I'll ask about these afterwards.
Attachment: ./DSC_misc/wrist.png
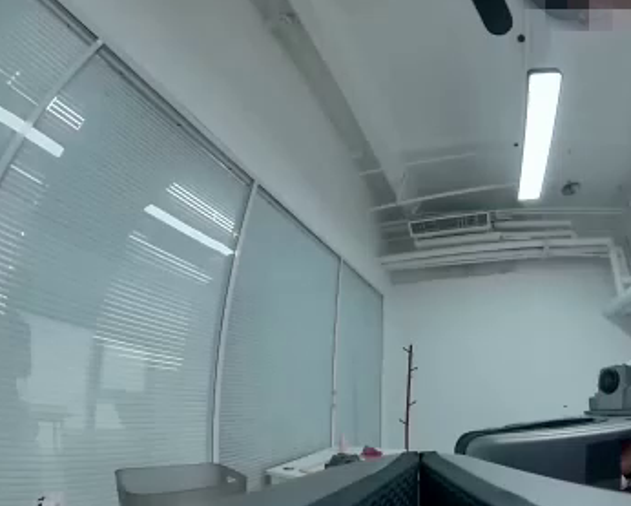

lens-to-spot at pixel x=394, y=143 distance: 2.64 meters
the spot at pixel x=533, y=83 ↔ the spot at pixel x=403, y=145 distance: 1.49 meters
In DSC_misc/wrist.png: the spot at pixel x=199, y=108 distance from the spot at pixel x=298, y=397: 1.78 meters
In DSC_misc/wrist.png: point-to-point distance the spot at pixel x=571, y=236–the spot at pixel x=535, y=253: 0.47 meters
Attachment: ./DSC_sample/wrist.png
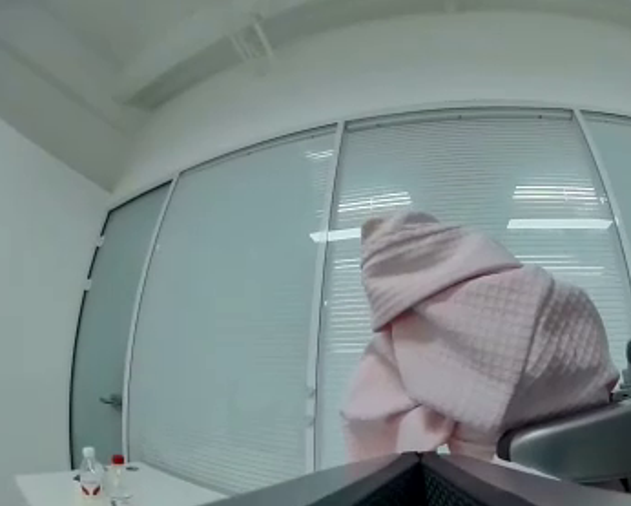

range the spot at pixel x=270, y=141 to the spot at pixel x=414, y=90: 0.77 meters
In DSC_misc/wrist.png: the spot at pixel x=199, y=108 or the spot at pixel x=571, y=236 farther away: the spot at pixel x=571, y=236
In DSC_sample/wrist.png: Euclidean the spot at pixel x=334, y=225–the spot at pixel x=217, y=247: 0.58 meters
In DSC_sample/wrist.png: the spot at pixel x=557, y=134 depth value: 0.88 meters
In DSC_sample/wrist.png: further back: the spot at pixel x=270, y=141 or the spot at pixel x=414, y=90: the spot at pixel x=270, y=141
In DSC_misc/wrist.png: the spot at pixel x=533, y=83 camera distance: 1.21 meters
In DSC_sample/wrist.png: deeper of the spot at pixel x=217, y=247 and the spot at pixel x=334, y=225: the spot at pixel x=217, y=247
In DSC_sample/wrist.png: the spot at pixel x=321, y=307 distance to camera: 0.97 meters
